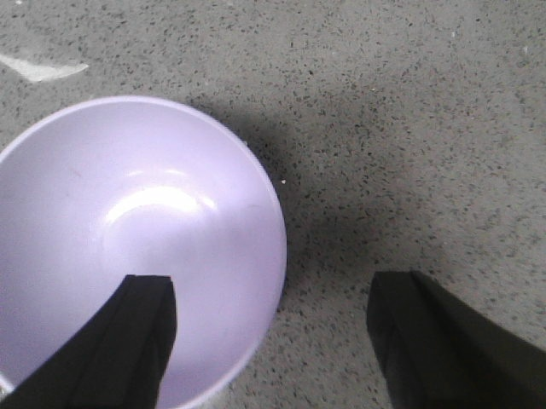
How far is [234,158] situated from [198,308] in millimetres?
77

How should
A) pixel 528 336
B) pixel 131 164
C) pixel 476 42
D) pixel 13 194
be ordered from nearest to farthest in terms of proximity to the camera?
pixel 13 194, pixel 131 164, pixel 528 336, pixel 476 42

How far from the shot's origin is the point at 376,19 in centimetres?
26.2

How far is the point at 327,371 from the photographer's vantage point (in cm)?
22.4

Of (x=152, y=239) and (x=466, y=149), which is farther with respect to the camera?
(x=466, y=149)

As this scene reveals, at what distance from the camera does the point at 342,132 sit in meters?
0.248

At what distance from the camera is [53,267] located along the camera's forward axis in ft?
0.643

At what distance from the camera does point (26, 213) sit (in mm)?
185

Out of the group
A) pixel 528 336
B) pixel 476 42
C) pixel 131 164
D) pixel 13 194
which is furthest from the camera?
pixel 476 42

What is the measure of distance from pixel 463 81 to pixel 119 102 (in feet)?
0.652

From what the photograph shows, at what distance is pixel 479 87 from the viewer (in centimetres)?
25.9

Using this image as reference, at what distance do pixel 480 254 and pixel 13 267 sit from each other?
234mm

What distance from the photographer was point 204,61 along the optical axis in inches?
9.71

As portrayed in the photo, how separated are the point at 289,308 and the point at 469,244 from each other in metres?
0.108

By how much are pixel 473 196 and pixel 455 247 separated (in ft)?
0.105

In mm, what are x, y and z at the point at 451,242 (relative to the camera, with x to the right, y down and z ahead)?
(100, 29, 240)

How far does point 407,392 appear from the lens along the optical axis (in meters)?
0.083

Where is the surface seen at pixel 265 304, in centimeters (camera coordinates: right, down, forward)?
(-0.3, 4.7, 17.5)

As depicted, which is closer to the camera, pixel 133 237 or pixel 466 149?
pixel 133 237

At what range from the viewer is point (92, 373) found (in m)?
0.074

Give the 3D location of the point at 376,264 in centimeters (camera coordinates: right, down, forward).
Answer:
(5.7, 4.1, 23.5)

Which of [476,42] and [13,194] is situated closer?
[13,194]

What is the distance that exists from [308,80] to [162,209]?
0.371ft
